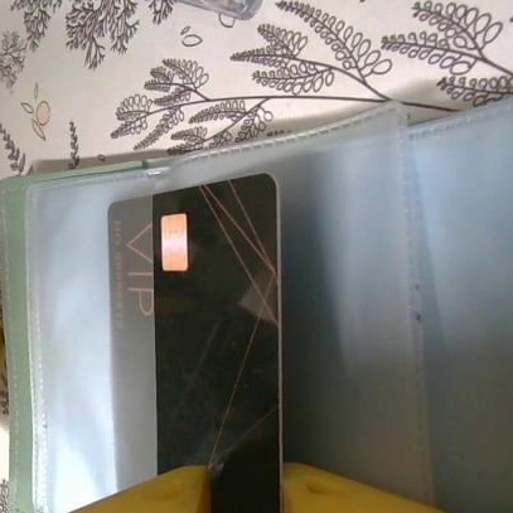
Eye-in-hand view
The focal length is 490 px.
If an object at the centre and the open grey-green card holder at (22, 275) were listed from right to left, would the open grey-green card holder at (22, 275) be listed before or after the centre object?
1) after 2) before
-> 1)
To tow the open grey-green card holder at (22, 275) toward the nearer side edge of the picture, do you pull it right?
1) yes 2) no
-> 2)
